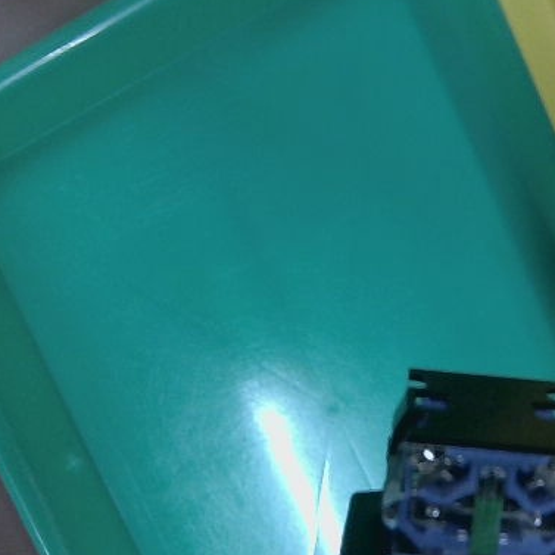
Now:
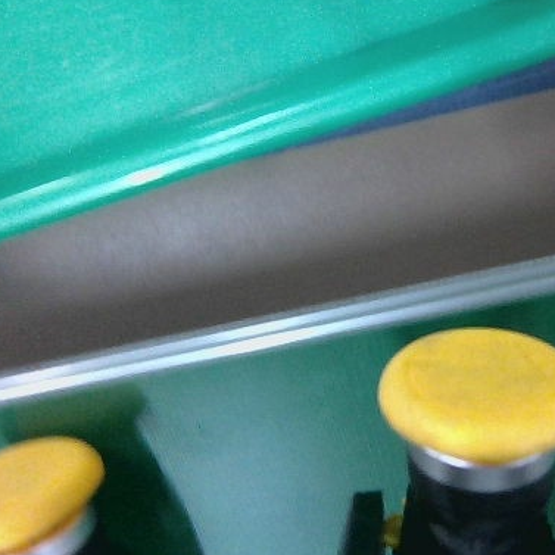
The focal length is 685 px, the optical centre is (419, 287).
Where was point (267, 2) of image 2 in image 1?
out of view
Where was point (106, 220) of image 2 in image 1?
out of view
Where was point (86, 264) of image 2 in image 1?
out of view
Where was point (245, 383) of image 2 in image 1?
out of view
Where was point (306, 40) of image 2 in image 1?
out of view
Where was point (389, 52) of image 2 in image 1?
out of view
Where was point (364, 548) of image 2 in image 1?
on the gripper
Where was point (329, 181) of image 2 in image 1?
out of view
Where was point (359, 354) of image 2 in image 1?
out of view
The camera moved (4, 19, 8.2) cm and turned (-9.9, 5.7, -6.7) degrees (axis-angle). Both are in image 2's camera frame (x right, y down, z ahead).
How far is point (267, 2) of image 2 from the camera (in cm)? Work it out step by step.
Match in image 1: out of view, so can't triangulate
Depth by eye ≈ 20.8 cm
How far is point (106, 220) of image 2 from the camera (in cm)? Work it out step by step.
Match in image 1: out of view, so can't triangulate
Depth by eye ≈ 23.3 cm
